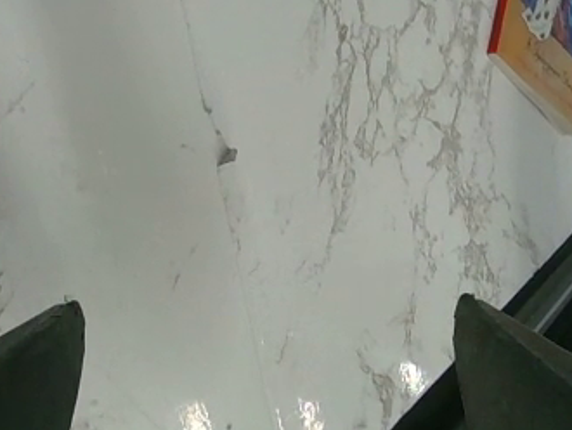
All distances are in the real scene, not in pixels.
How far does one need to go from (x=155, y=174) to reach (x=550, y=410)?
0.133 meters

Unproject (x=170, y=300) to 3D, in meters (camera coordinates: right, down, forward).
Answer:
(-0.035, 0.026, 0.208)

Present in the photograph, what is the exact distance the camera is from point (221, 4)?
0.212 meters

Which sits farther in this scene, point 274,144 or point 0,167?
point 274,144

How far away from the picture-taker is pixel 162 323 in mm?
206

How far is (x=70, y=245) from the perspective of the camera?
0.180 meters

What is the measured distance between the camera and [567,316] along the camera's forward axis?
1.548 feet

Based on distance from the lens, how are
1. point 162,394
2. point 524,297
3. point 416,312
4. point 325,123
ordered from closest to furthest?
point 162,394, point 325,123, point 416,312, point 524,297

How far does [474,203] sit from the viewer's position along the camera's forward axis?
360 mm

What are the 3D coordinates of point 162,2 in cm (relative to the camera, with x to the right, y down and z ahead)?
(-3.5, -6.1, 19.5)

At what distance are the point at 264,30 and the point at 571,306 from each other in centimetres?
35.2

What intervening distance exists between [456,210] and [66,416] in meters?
0.252

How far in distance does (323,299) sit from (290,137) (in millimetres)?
66

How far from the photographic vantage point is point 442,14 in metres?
0.315

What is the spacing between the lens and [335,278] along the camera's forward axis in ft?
0.892

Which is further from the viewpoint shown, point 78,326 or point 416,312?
point 416,312

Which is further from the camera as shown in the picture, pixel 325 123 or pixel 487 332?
pixel 325 123

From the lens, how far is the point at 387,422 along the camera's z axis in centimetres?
31.5

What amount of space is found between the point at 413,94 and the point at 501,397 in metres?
0.203

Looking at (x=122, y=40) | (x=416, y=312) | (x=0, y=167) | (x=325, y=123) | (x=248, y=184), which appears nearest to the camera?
(x=0, y=167)

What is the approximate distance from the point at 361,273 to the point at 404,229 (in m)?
0.036

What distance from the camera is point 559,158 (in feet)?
1.471

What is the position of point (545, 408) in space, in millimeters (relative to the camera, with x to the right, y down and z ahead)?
(38, 28, 99)
